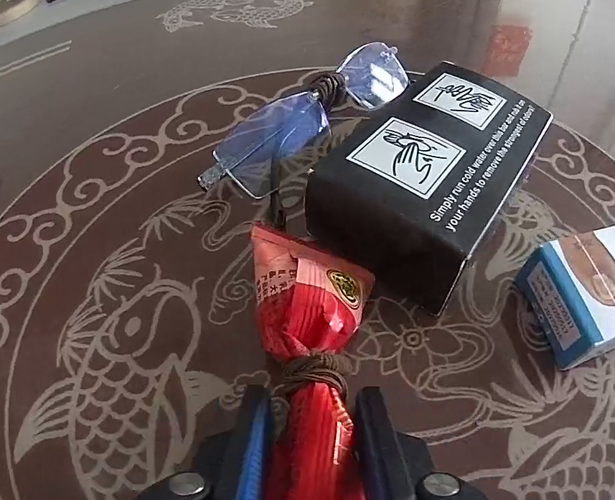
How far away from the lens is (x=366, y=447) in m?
0.09

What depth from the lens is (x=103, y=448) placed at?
11.5 cm

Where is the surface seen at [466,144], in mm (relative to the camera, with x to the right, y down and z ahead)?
(55, -38, 145)

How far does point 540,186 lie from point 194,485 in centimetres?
18.5

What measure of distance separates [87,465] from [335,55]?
240 millimetres

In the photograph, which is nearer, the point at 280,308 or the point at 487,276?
the point at 280,308

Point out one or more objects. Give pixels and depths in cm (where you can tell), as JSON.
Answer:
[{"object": "red snack packet", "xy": [311, 480], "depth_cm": 8.8}, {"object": "round glass table", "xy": [46, 236]}, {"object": "black box", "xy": [427, 178], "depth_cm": 13.5}]

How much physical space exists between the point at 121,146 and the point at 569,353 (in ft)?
0.68

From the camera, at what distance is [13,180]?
0.19m

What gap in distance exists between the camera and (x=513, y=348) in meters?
0.14

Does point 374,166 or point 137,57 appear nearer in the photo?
point 374,166

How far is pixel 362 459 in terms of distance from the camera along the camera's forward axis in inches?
3.62

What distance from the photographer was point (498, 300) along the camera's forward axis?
147mm

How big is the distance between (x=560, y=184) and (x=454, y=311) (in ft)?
0.32

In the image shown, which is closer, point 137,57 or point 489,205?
point 489,205

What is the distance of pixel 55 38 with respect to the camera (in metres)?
0.29

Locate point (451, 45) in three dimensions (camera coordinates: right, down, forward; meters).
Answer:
(0.095, -0.138, 0.262)

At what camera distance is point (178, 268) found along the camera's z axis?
0.15m
